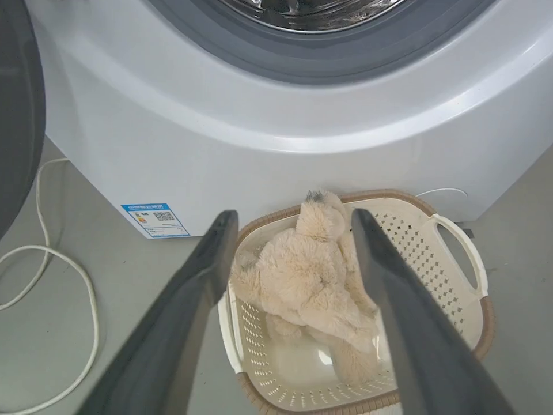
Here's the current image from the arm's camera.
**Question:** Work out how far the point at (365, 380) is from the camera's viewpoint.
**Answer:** 369 millimetres

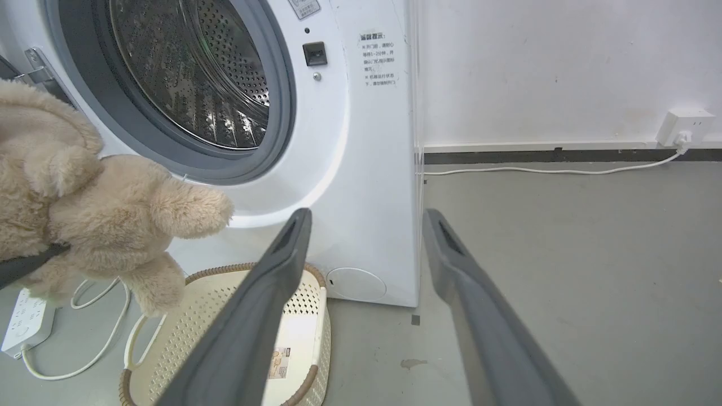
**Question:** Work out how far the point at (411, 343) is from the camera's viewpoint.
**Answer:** 512 millimetres

